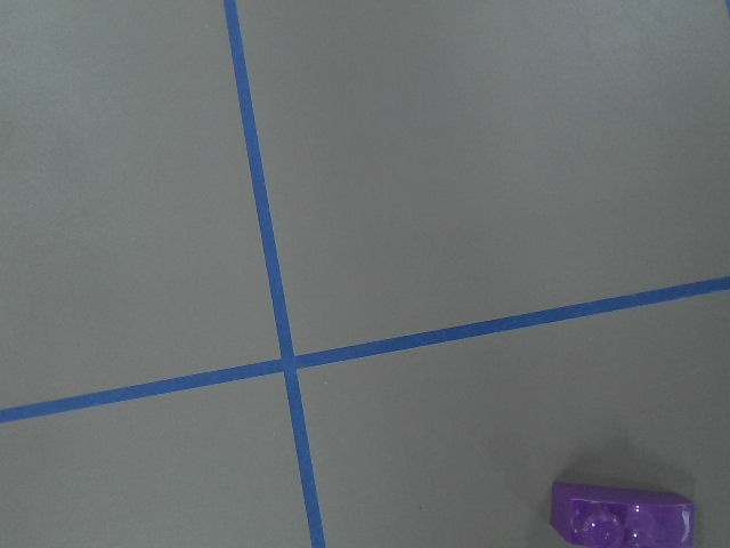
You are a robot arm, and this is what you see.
The z-distance from the camera to point (609, 88) is 17 in.
Looking through the camera, point (380, 238) is about 16 in away.
From the viewpoint of this photo, point (494, 500) is 15 in away.
From the viewpoint of this photo, point (505, 281) is 16 in away.
Looking at point (672, 532) and point (248, 41), the one further back is point (248, 41).
Point (233, 491) has a depth from the camera of 16 in.
